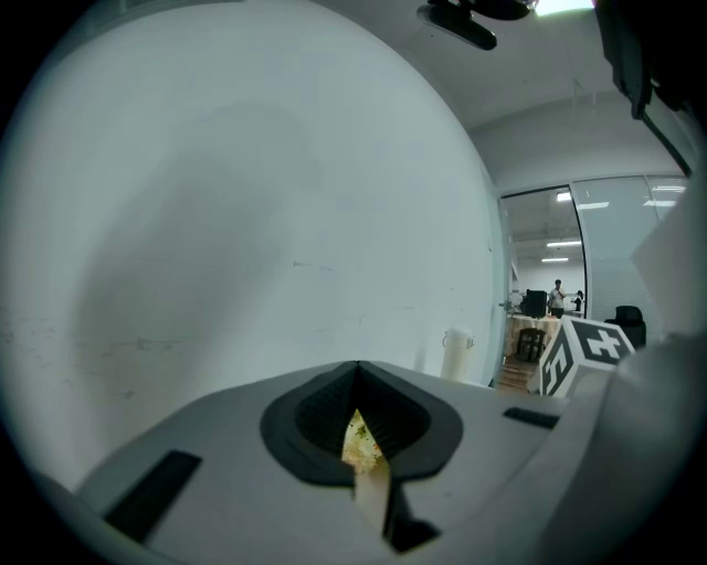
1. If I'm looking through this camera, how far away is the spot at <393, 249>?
36.3 centimetres
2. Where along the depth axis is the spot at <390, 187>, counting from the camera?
36.3 centimetres
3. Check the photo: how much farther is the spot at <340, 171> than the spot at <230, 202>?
10.1 centimetres
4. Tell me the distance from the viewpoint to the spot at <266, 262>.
21.5 centimetres
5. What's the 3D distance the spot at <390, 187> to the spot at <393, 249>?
15.6 centimetres
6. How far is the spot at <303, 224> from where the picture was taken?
24.6 centimetres
